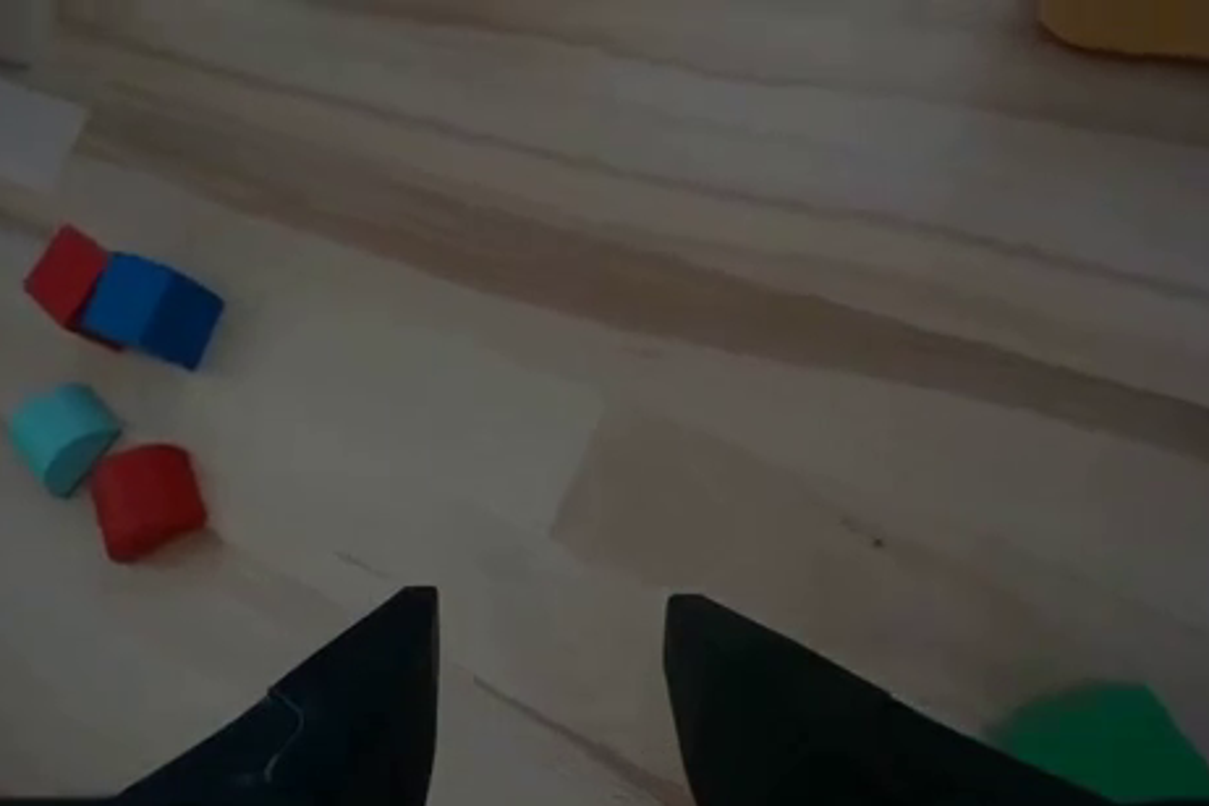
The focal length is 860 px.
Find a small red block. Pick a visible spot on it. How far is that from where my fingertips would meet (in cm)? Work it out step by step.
Where the fingertips would meet: at (563, 620), depth ≈ 10.9 cm
Small red block: at (69, 270), depth ≈ 30.9 cm
Ahead = object depth - fingertip depth = 30.9 - 10.9 = 20.0 cm
Right of the fingertips ≈ -16.0 cm
Down from the fingertips ≈ -9.3 cm
Total distance = √(ahead² + right² + down²) = √(20.0² + (-16.0)² + (-9.3)²) = 27.2 cm
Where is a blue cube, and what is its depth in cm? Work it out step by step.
Location: (150, 312)
Opposite edges: (137, 349), (170, 269)
Size in pixels = √((170 - 137)² + (349 - 269)²) = 87 px
Real size ≈ 3.0 cm
Distance from the camera = focal length × real size / size in pixels = 860 × 3.0 / 87 = 29.7 cm
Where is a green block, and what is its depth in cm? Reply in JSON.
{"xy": [1097, 734], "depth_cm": 17.4}
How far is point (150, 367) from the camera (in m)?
0.326
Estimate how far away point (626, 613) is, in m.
0.243
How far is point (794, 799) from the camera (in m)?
0.072
